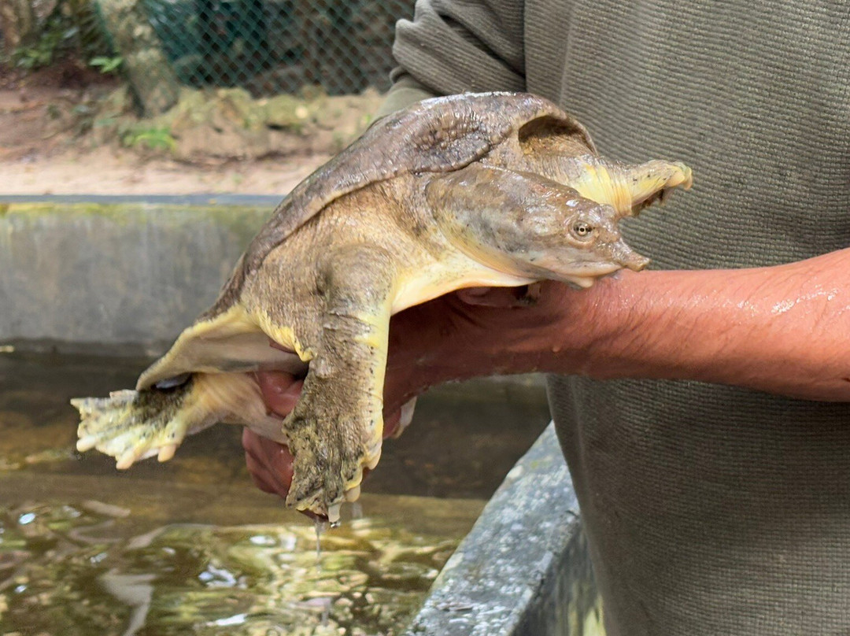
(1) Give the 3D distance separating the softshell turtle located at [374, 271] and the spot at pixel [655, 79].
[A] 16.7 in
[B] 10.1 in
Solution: B
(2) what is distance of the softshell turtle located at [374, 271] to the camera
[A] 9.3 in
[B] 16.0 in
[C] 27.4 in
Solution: C
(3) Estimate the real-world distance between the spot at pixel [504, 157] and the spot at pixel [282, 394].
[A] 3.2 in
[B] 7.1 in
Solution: B
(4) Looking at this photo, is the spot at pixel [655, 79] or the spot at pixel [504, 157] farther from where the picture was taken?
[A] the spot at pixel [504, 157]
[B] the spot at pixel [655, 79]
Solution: B
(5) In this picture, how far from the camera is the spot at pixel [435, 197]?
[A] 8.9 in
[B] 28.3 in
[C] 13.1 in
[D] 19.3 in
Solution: B
